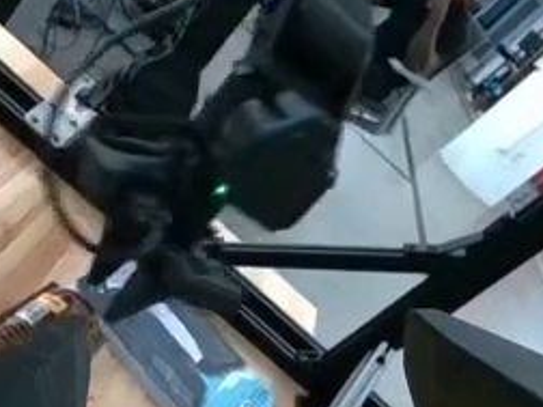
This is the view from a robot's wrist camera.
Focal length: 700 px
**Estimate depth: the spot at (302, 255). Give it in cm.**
74.3 centimetres

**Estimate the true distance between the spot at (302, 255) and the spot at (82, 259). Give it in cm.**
22.8 centimetres

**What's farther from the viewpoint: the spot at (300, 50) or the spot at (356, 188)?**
the spot at (356, 188)

